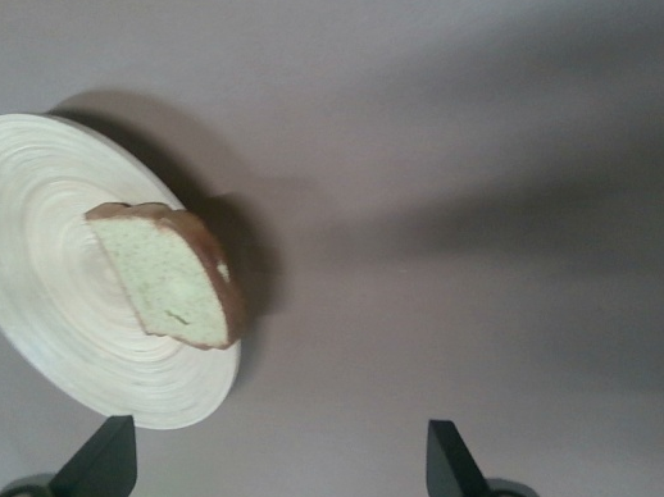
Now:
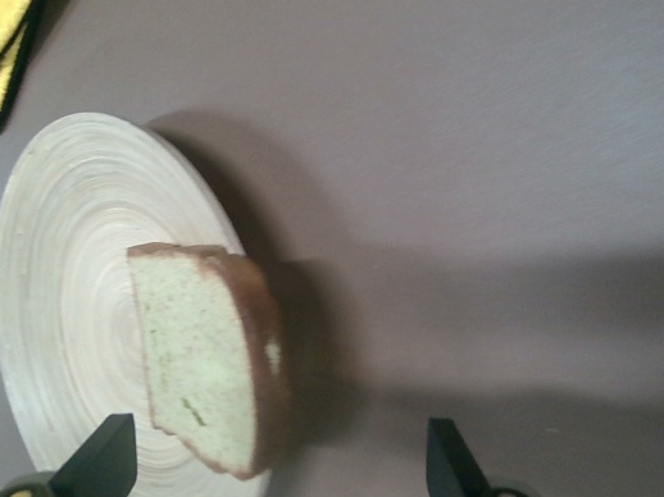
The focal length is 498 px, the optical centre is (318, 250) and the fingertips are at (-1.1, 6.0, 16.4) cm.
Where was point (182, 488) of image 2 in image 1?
[181, 367]
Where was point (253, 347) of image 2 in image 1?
[209, 270]
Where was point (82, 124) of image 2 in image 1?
[10, 123]
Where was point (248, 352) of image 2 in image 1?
[207, 274]
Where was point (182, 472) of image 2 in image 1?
[178, 357]
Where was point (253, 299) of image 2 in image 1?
[201, 240]
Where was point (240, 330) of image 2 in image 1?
[198, 261]
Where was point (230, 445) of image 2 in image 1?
[210, 331]
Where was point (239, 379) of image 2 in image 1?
[205, 291]
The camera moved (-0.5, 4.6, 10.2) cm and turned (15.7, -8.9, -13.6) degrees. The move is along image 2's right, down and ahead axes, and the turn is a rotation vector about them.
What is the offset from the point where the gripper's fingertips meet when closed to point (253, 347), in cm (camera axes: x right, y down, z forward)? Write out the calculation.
In image 1: (209, 270)
Lens distortion: small
With the camera's turn undone = (209, 270) rotated by (-15.7, 8.9, 13.6) degrees = (267, 390)
Shift in y = 390 - 347 = 43 px
Pixels from centre = 390 - 250 = 140 px
Depth = (focal length · move down - pixels from centre · move ahead) / shift = (498 · 4.6 - 140 · 10.2) / 43 = (2290.8 - 1428) / 43 = 862.8 / 43 = 20.1 cm
Right of the camera = (x - centre x) · depth / focal length = (253 - 318) · 20.1 / 498 = -2.6 cm
Down from the camera = (y - centre y) · depth / focal length = (347 - 250) · 20.1 / 498 = 3.9 cm
From the fingertips = (right, down, depth) - fingertips = (-2.6, 3.9, 20.1) - (-1.1, 6.0, 16.4) = (-1.5, -2.1, 3.7) cm
Would the fingertips close on that exact spot? no
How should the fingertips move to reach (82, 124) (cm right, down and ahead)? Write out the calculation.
In image 1: (10, 123)
Lens distortion: small
With the camera's turn undone = (10, 123) rotated by (-15.7, 8.9, 13.6) degrees = (137, 213)
Shift in y = 213 - 124 = 89 px
Pixels from centre = 213 - 250 = -37 px
Depth = (focal length · move down - pixels from centre · move ahead) / shift = (498 · 4.6 - (-37) · 10.2) / 89 = (2290.8 - (-377.4)) / 89 = 2668.2 / 89 = 30.0 cm
Right of the camera = (x - centre x) · depth / focal length = (82 - 318) · 30.0 / 498 = -14.2 cm
Down from the camera = (y - centre y) · depth / focal length = (124 - 250) · 30.0 / 498 = -7.6 cm
From the fingertips = (right, down, depth) - fingertips = (-14.2, -7.6, 30.0) - (-1.1, 6.0, 16.4) = (-13.1, -13.6, 13.6) cm
Would the fingertips close on that exact spot? no
